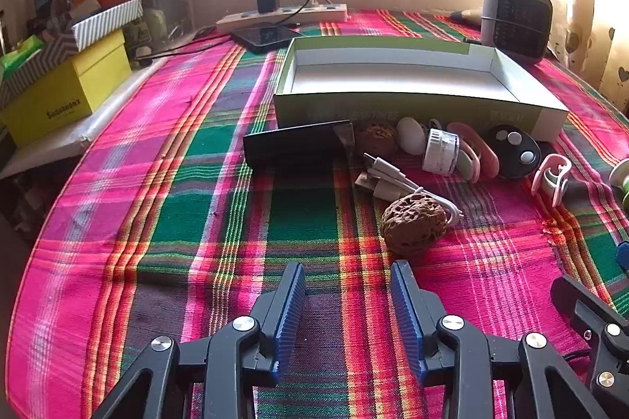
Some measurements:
Operator: If the pink clip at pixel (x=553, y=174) and the power strip were swept leftward together in the camera's view, which of the power strip or the pink clip would be at the back, liable to be bumped from behind?
a) the power strip
b) the pink clip
Robot: b) the pink clip
Operator: Viewed upside down, would the phone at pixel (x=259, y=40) look lower in the photo than the pink clip?
a) yes
b) no
Robot: a) yes
Operator: Suppose a depth sensor read the pink clip as exactly as far away as the phone, and the reading for the phone was accurate. Was the reading for the pink clip too low or too high?
a) too high
b) too low
Robot: a) too high
Operator: If arms enter from the left and right edges of the photo and the nearer arm always does the grasp, should the left arm take the pink clip?
a) yes
b) no
Robot: b) no
Operator: Hooking the brown wrinkled walnut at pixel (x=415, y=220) and towing it rightward across the picture would take it which way, away from the centre or toward the centre?
a) toward the centre
b) away from the centre
Robot: b) away from the centre
Operator: If a banner gradually covered the image from the top down, which of the power strip or the pink clip would be hidden first?
a) the pink clip
b) the power strip
Robot: b) the power strip
